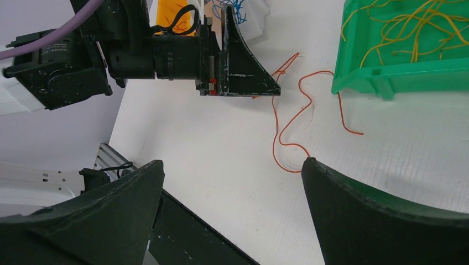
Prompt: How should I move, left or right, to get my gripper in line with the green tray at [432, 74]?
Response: Right.

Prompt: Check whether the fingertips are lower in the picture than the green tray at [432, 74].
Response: Yes.

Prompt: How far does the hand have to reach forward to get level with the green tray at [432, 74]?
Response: Approx. 8.1 centimeters.

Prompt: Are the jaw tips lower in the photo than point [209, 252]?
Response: No.

